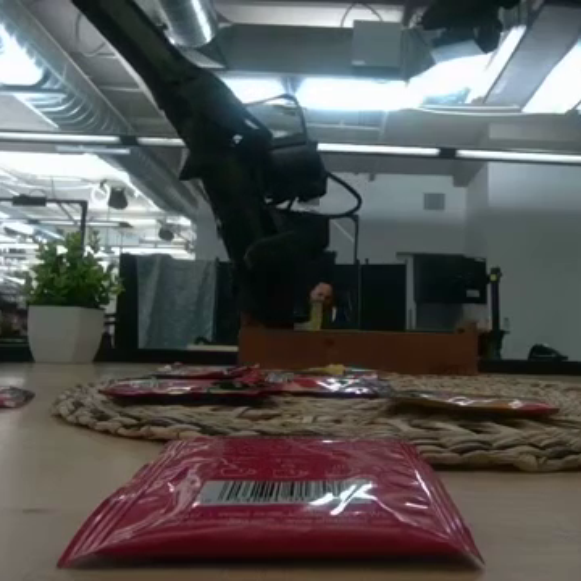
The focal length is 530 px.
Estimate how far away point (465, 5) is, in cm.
51.3
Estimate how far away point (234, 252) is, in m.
0.539
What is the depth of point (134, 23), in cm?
50.6
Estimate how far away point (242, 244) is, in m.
0.534
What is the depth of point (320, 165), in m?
0.592
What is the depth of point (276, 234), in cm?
47.5
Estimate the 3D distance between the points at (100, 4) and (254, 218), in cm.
24.1
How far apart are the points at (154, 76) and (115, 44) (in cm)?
4.9
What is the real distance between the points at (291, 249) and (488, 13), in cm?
31.6
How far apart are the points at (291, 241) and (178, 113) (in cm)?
19.0
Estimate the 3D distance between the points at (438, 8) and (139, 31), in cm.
29.2
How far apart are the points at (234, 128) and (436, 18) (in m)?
0.228
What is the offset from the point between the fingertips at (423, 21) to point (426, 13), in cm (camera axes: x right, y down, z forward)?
0.2, -0.5, -0.6
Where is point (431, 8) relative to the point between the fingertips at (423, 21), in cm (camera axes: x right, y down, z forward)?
0.7, -0.9, -0.7
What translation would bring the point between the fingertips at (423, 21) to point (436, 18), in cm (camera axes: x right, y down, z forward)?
1.2, 0.1, -0.8
